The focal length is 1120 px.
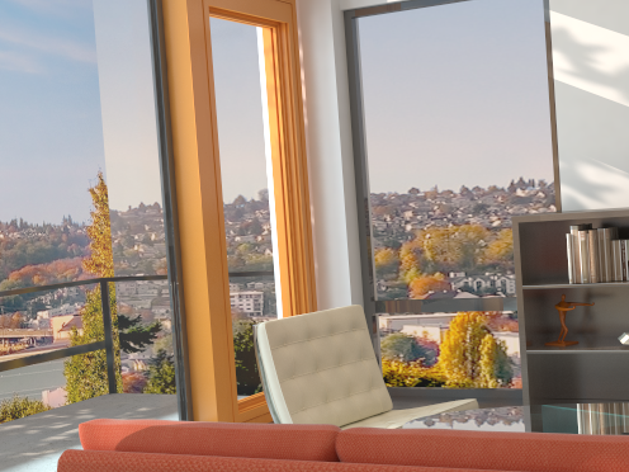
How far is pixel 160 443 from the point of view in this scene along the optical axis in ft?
7.85

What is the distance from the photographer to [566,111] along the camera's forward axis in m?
6.76

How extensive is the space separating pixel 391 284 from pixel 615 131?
1792 millimetres

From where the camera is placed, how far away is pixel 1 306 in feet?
17.1

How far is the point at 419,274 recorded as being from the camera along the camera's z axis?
737 cm

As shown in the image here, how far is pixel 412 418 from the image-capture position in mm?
4594

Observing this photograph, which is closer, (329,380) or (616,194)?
(329,380)

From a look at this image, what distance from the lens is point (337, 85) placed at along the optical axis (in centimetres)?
737

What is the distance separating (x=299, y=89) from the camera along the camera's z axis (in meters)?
7.40

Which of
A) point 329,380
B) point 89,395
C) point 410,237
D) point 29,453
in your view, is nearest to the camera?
point 329,380

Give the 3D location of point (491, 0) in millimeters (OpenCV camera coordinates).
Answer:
(1106, -1469, 7029)

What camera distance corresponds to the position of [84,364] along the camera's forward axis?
5.69 metres

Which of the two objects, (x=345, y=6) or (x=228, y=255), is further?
(x=345, y=6)

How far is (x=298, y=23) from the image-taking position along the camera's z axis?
7.52 meters

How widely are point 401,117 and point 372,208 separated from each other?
64cm

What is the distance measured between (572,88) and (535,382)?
1.78 metres

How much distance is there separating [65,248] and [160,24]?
149cm

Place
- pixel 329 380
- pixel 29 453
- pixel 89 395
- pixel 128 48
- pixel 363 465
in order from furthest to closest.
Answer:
pixel 128 48 > pixel 89 395 > pixel 29 453 > pixel 329 380 > pixel 363 465

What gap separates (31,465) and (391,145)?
325 cm

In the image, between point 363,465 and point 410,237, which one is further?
point 410,237

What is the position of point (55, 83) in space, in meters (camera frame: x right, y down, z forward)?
(-1.28, -0.76, 5.61)

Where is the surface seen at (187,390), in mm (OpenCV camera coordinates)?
(-723, 876, 6392)

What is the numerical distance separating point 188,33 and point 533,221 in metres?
2.18
